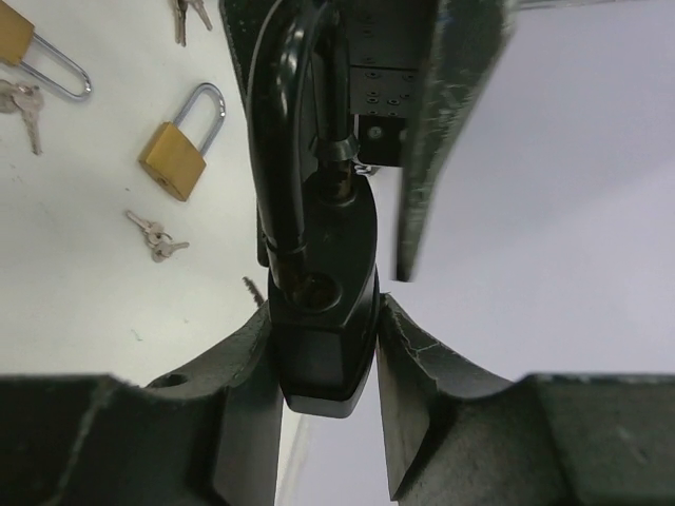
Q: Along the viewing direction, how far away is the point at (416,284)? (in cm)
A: Depth: 69.9 cm.
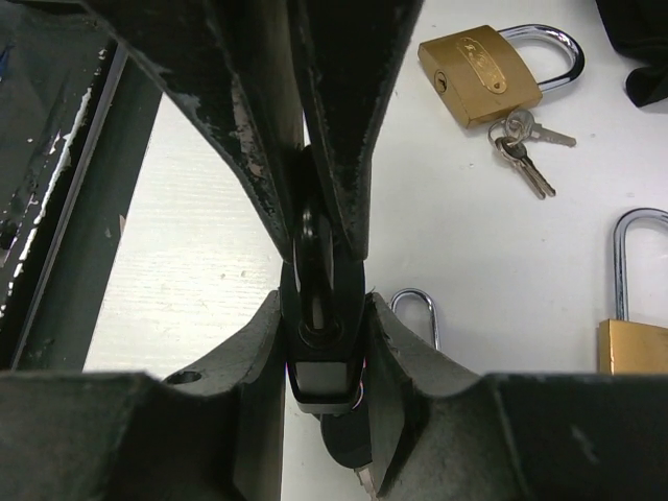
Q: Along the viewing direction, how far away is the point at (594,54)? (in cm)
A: Depth: 27.1 cm.
